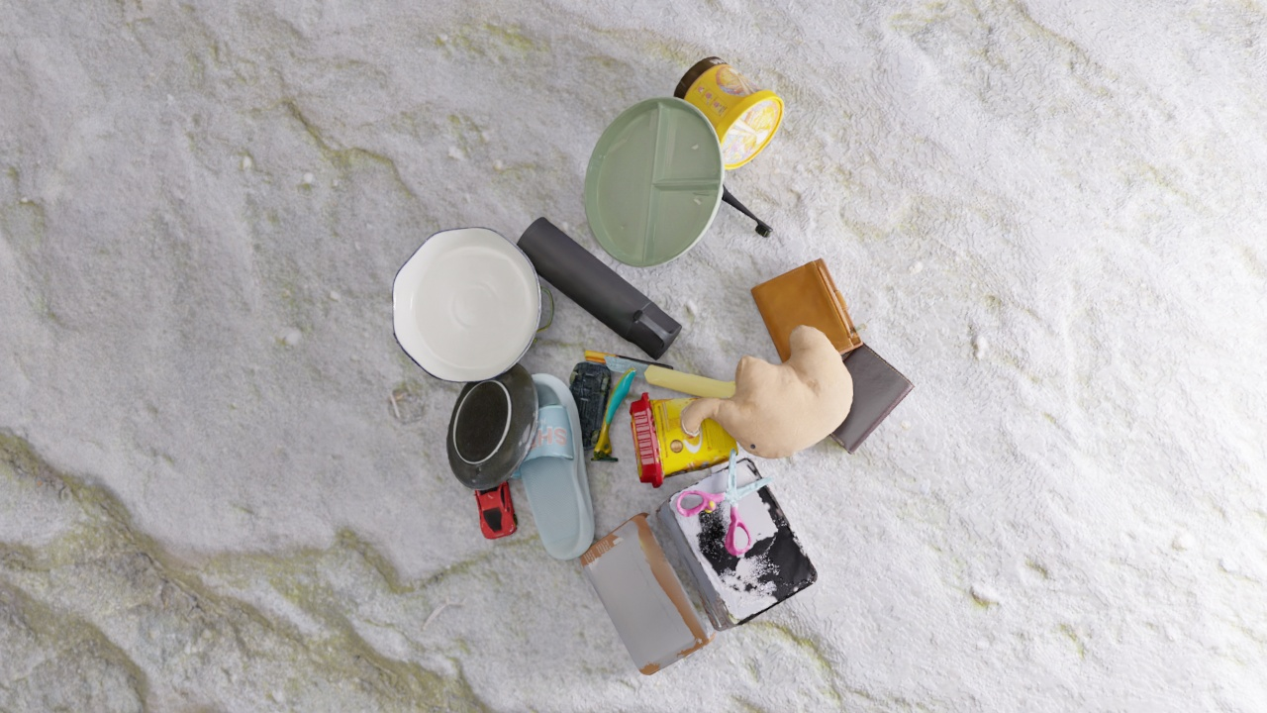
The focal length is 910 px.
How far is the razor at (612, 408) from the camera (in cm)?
119.9
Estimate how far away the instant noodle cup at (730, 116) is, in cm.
123.4
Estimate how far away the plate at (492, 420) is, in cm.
120.1
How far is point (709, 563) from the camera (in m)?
1.06
